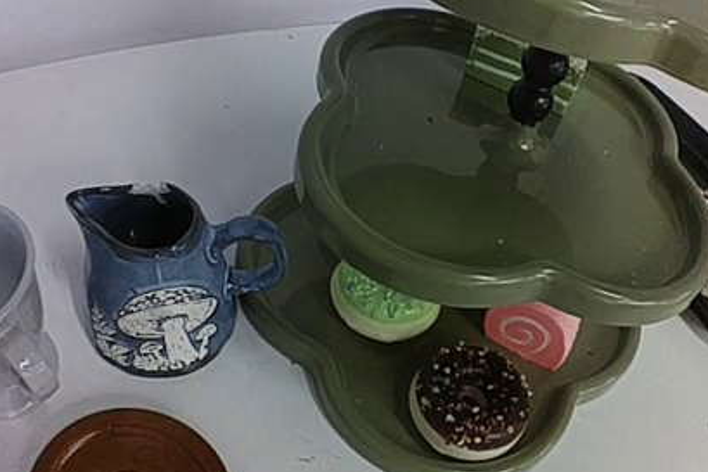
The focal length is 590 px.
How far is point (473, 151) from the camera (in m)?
0.296
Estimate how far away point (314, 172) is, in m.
0.247
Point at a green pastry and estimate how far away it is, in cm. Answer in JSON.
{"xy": [381, 313], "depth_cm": 33.9}
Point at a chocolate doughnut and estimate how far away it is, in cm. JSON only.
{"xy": [469, 398], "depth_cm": 30.6}
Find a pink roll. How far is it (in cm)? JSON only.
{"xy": [535, 331], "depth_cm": 35.4}
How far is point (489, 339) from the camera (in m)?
0.371
